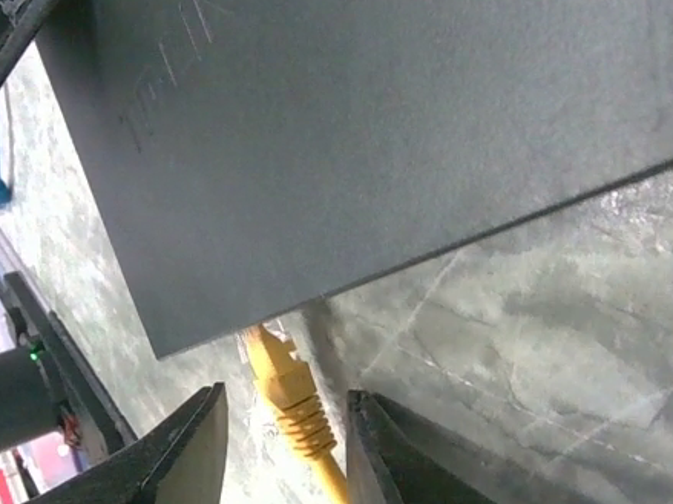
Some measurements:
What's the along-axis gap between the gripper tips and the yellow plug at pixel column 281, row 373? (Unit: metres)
0.006m
